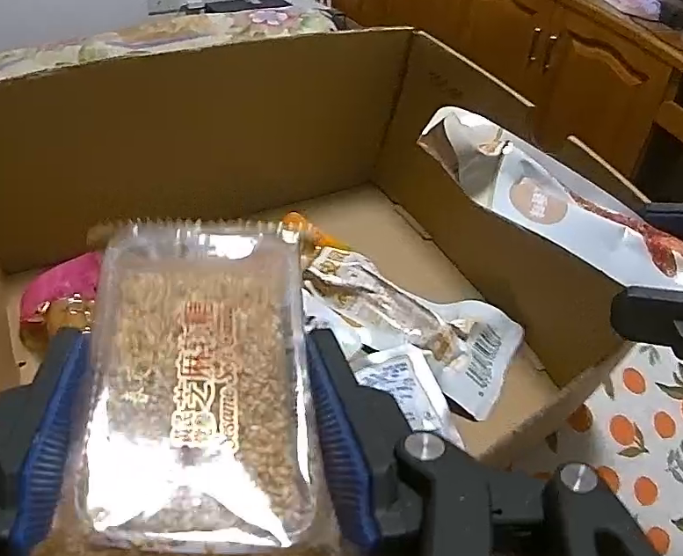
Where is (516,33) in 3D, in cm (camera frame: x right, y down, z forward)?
(55.1, -67.4, 141.8)

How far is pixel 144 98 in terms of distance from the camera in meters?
0.257

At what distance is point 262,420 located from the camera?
10.4 cm

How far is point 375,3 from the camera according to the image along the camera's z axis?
1873 mm

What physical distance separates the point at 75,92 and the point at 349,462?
0.231 meters

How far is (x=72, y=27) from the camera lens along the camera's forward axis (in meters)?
1.650

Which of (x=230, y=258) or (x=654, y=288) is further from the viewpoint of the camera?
(x=654, y=288)

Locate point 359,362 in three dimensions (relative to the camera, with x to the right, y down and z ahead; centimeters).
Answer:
(1.1, 4.4, 27.8)

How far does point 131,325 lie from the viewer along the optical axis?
108 mm

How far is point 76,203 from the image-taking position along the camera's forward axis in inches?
10.75

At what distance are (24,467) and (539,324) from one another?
29.4cm

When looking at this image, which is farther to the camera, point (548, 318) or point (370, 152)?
point (370, 152)

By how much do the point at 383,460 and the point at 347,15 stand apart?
225.0 cm

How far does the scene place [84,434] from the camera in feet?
0.297

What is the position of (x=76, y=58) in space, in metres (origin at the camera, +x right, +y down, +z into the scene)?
(-0.563, -0.477, 1.002)

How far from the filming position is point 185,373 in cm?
10.4

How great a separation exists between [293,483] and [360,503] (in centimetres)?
2.5

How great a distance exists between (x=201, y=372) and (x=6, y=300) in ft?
0.724

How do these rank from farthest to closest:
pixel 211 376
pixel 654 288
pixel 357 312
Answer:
1. pixel 357 312
2. pixel 654 288
3. pixel 211 376

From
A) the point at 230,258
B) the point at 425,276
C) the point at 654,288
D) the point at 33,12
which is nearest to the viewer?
the point at 230,258

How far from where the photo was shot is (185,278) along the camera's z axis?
0.119 meters

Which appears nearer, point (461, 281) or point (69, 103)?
point (69, 103)

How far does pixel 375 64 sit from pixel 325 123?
5.1 cm
